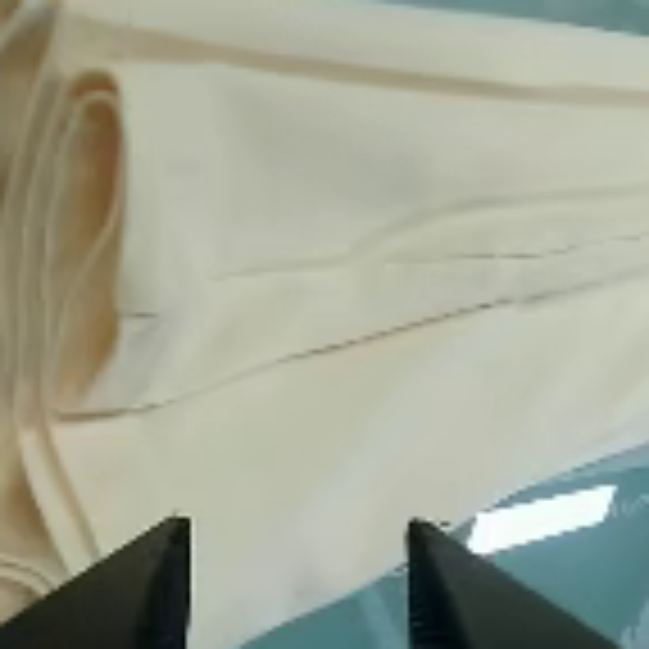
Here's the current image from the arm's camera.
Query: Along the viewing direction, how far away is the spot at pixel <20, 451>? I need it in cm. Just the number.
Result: 20.8
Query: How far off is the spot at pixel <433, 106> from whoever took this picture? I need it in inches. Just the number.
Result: 10.8
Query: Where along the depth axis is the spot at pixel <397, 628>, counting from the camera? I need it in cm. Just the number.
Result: 34.1
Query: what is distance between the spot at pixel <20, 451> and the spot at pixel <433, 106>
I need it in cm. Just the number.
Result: 13.4
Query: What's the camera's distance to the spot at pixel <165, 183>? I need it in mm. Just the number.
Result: 216
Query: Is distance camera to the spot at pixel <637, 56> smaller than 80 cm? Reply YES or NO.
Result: YES
